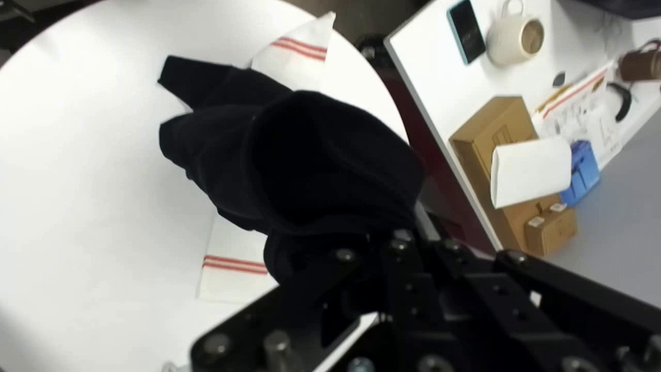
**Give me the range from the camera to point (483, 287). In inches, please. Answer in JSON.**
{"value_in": 4}

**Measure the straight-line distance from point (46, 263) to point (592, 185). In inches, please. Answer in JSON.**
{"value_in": 53}

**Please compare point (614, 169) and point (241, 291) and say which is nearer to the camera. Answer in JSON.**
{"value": "point (241, 291)"}

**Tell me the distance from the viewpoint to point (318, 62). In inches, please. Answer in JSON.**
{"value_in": 29}

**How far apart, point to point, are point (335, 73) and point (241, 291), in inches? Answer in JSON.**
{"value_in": 19}

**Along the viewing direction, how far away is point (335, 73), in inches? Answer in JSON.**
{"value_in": 30}

